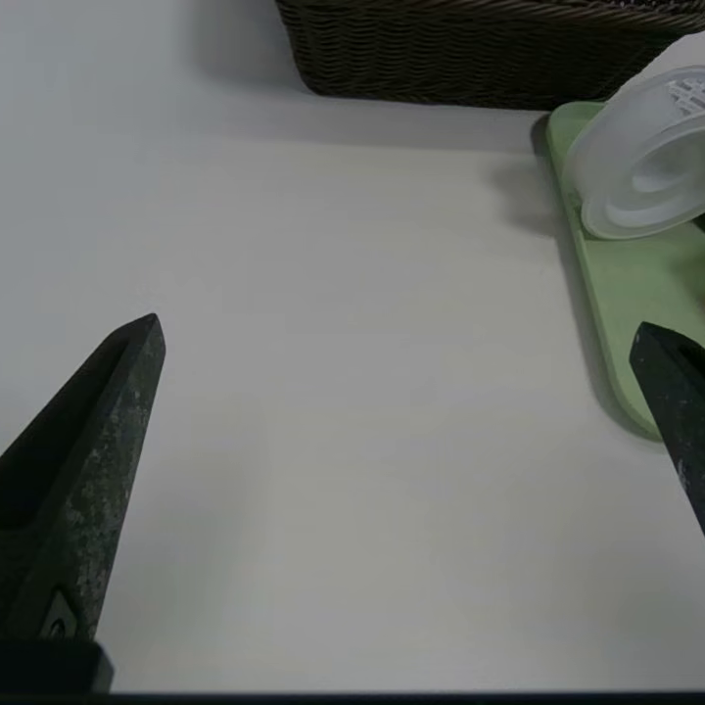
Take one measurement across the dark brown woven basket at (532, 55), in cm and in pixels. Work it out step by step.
Physical span ≈ 24.1 cm
Edge pixels: (294, 54), (656, 54)
Span in the image = 656 - 294 = 362 px
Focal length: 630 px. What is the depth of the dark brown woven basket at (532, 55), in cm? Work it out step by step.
Depth = focal length * physical span / span in the image = 630 * 24.1 / 362 = 41.9 cm
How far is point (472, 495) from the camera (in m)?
0.309
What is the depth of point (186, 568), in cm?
28.1
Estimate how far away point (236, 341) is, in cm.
34.3
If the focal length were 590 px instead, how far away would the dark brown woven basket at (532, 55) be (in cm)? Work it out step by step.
Depth = focal length * physical span / span in the image = 590 * 24.1 / 362 = 39.3 cm
